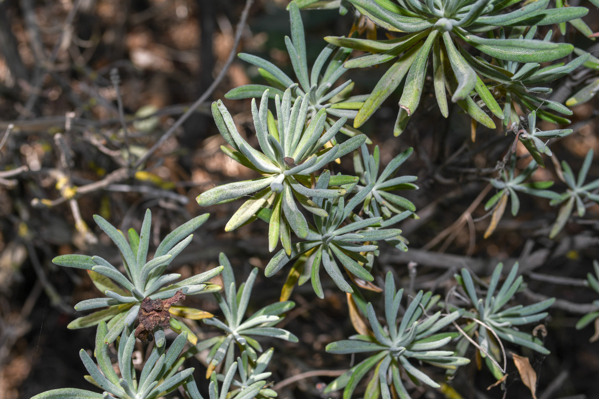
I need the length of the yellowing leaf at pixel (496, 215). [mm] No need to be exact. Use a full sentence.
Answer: At its longest, the yellowing leaf at pixel (496, 215) measures roughly 31 millimetres.
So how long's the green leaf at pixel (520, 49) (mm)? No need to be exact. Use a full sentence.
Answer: In real life, the green leaf at pixel (520, 49) is about 47 millimetres long.
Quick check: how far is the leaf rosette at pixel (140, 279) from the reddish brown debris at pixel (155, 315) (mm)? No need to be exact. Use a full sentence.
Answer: From the leaf rosette at pixel (140, 279) to the reddish brown debris at pixel (155, 315) it is 19 millimetres.
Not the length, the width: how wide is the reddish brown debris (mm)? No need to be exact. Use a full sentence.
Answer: From the image, the width of the reddish brown debris is estimated at 16 millimetres.
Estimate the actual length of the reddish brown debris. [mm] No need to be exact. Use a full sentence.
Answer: The longest visible dimension of the reddish brown debris is 29 millimetres.
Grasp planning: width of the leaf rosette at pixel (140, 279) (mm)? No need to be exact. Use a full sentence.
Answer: The physical width of the leaf rosette at pixel (140, 279) comes out to 72 millimetres.
